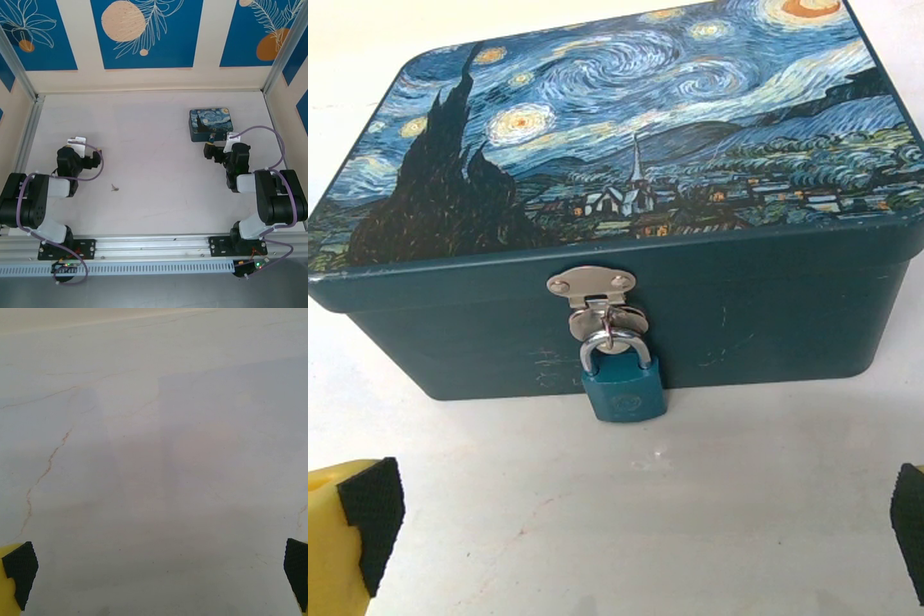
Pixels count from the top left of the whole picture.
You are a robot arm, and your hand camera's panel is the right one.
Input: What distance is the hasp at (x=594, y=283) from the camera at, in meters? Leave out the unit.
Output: 0.128
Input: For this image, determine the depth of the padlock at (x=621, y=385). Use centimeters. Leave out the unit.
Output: 15.5
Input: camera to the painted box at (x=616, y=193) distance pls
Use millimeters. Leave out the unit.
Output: 132
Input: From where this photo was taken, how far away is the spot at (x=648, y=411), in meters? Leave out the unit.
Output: 0.168
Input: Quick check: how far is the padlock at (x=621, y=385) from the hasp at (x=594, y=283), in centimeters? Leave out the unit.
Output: 4.1
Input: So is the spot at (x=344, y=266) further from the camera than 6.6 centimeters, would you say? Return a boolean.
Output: True
